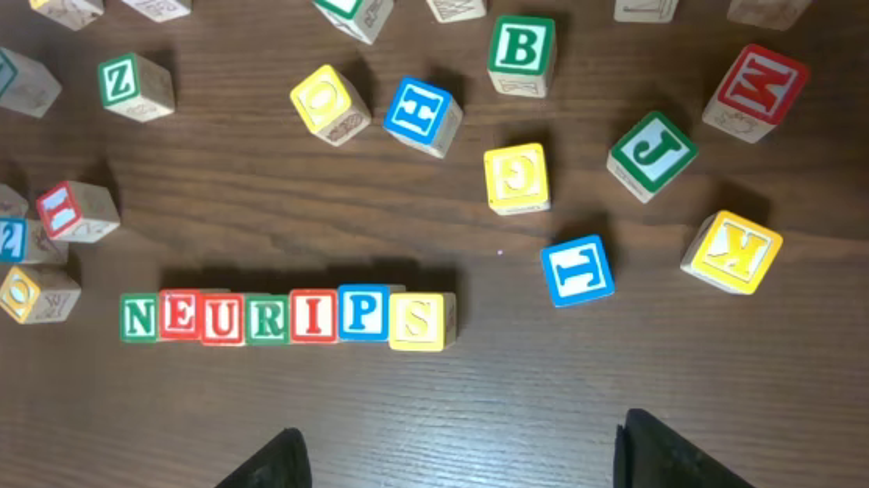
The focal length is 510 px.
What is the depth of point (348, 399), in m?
0.310
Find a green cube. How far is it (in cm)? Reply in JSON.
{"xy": [654, 150], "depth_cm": 24.1}
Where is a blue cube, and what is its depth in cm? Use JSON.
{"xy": [422, 119], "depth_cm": 26.9}
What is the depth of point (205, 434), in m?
0.335
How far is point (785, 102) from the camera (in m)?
0.227
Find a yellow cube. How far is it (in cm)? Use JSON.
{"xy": [734, 248], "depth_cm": 23.1}
